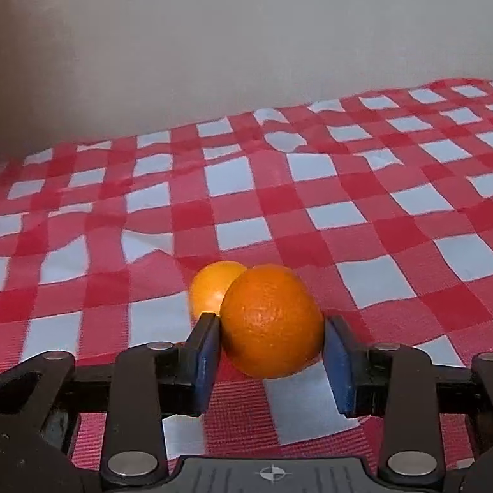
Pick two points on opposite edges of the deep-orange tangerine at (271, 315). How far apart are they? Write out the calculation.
True span ~ 3.6 cm
Endpoints: (265, 264), (280, 378)
Apparent span = sqrt((280 - 265)**2 + (378 - 264)**2) = 115 px
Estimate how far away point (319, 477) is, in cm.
5.9
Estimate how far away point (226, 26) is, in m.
0.42
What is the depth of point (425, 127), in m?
0.38
